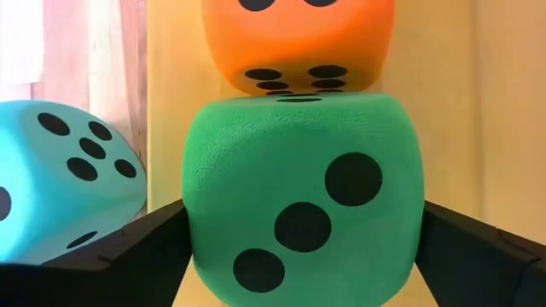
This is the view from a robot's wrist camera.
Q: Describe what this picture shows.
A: A close-up of a green die with black dots between two dark gripper fingers, with an orange die behind it and a blue die to the left, above a yellowish surface.
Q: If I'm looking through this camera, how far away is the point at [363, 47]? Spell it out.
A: one hundred one millimetres
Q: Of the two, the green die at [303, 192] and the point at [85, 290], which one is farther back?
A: the green die at [303, 192]
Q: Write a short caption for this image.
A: Colorful dice seen up close from a gripper's camera.
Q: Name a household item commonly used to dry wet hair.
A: a towel
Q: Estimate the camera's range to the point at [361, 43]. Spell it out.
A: one hundred millimetres
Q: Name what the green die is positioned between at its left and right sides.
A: two black gripper fingers
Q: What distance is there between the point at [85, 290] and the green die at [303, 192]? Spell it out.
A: fifty-five millimetres
